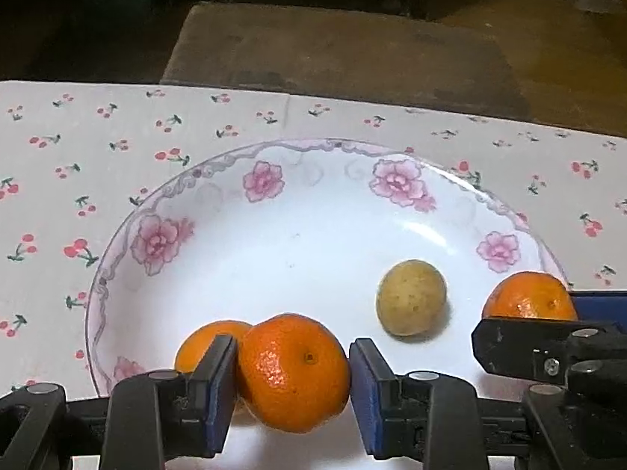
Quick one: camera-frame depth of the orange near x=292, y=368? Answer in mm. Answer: about 139mm
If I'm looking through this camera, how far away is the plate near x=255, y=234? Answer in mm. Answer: about 248mm
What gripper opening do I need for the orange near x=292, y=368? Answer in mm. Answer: about 30mm
